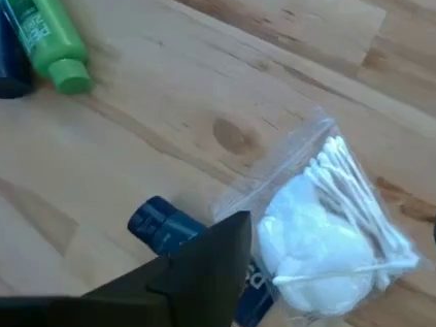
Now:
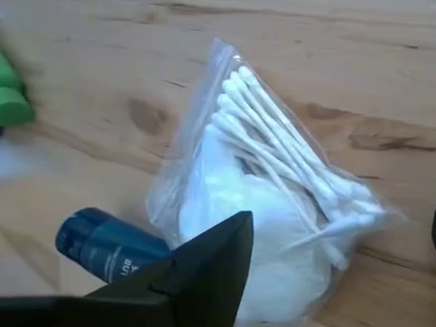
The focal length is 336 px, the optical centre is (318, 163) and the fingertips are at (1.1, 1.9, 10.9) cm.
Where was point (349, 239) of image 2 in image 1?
[399, 274]
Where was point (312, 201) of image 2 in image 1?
[374, 243]
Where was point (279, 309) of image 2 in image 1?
[335, 307]
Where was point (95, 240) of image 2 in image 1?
[167, 227]
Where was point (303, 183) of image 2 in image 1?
[373, 230]
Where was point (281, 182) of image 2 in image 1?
[356, 226]
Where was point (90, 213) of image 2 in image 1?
[161, 204]
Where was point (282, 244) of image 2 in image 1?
[354, 267]
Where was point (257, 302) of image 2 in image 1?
[323, 302]
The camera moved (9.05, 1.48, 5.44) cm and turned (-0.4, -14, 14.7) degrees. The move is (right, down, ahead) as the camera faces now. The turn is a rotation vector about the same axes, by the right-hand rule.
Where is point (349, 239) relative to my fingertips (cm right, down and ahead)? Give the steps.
In image 1: (399, 274)
Lens distortion: small
With the camera's turn undone = (399, 274) rotated by (0.4, 14, -14.7) degrees = (521, 245)
Disparity in x = 521 − 349 = 172 px
Pixels from centre = 521 − 318 = 203 px
Depth = (focal length × move right − pixels from centre × move ahead) / disparity = (336 × 9.05 − 203 × 5.44) / 172 = (3040.8 − 1104.32) / 172 = 1936.48 / 172 = 11.3 cm
Right of the camera = (x − centre x) × depth / focal length = (349 − 318) × 11.3 / 336 = 1.0 cm
Down from the camera = (y − centre y) × depth / focal length = (239 − 163) × 11.3 / 336 = 2.6 cm
Offset = (right, down, depth) − fingertips = (1.0, 2.6, 11.3) − (1.1, 1.9, 10.9) = (-0.1, 0.7, 0.4) cm
Would closing now pinch that exact spot? yes
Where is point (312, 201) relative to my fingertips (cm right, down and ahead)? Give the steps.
In image 1: (374, 243)
Lens distortion: small
With the camera's turn undone = (374, 243) rotated by (0.4, 14, -14.7) degrees = (483, 218)
Disparity in x = 483 − 312 = 171 px
Pixels from centre = 483 − 318 = 165 px
Depth = (focal length × move right − pixels from centre × move ahead) / disparity = (336 × 9.05 − 165 × 5.44) / 171 = (3040.8 − 897.6) / 171 = 2143.2 / 171 = 12.5 cm
Right of the camera = (x − centre x) × depth / focal length = (312 − 318) × 12.5 / 336 = -0.2 cm
Down from the camera = (y − centre y) × depth / focal length = (201 − 163) × 12.5 / 336 = 1.4 cm
Offset = (right, down, depth) − fingertips = (-0.2, 1.4, 12.5) − (1.1, 1.9, 10.9) = (-1.3, -0.5, 1.6) cm
Would closing now pinch that exact spot? no
